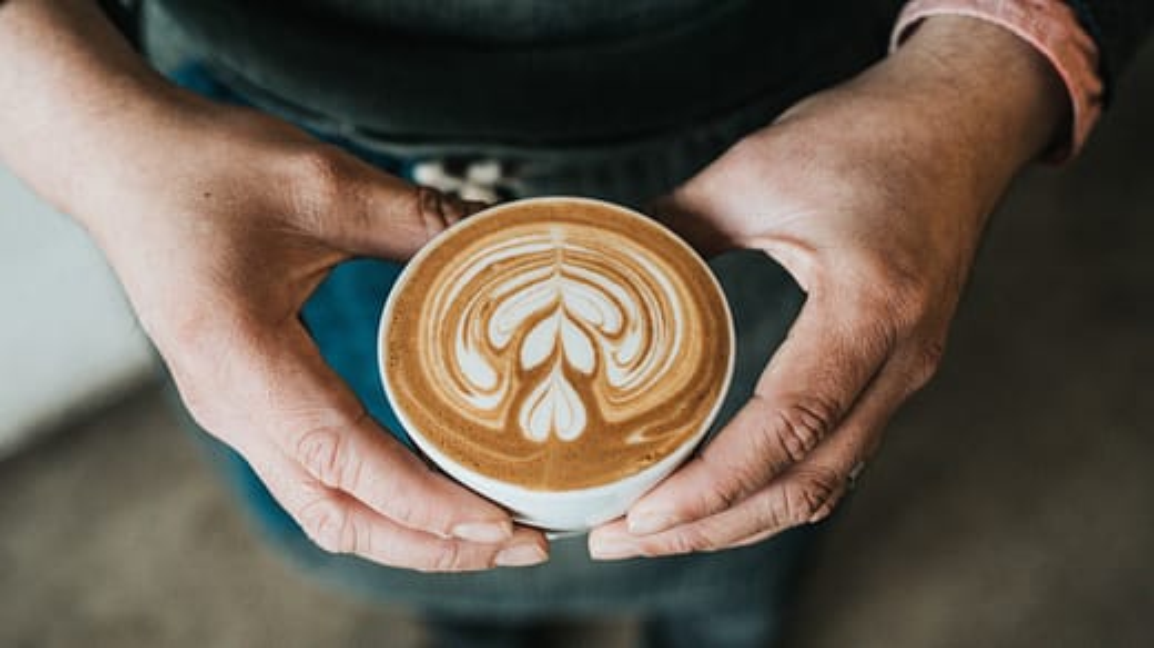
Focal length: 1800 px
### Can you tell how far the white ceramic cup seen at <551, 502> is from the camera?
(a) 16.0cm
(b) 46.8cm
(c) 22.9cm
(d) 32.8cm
b

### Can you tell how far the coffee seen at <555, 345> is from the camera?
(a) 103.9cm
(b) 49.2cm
b

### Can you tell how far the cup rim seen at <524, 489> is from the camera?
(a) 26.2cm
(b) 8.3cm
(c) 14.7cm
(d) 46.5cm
d

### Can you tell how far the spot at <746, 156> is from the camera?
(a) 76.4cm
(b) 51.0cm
b

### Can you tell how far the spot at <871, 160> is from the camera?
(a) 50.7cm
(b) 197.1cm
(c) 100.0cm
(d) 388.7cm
a

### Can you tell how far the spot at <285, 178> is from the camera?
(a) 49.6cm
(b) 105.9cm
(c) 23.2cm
a

